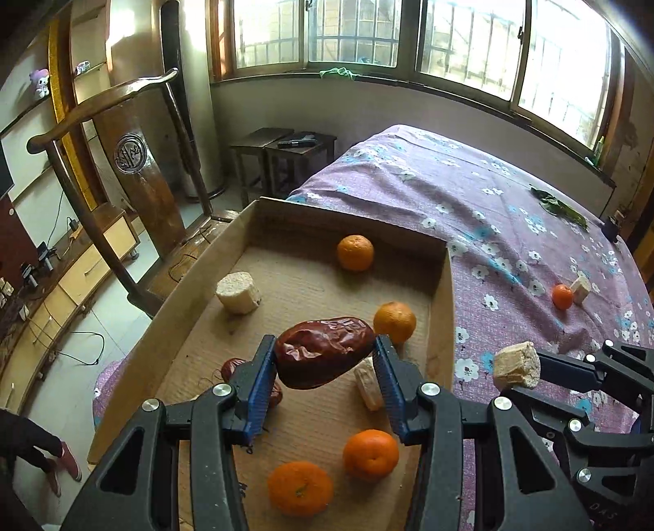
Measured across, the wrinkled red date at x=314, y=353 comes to 27 millimeters.
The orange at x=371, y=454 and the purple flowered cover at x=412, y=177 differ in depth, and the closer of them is the orange.
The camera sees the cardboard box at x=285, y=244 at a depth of 261 millimeters.
